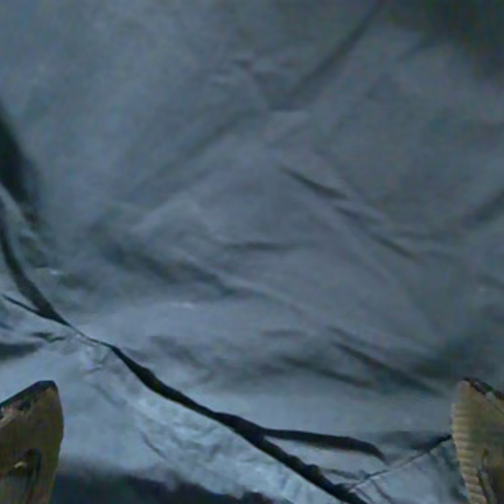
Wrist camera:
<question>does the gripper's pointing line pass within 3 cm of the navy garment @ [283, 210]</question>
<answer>Yes</answer>
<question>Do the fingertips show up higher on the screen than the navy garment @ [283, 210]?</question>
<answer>No</answer>
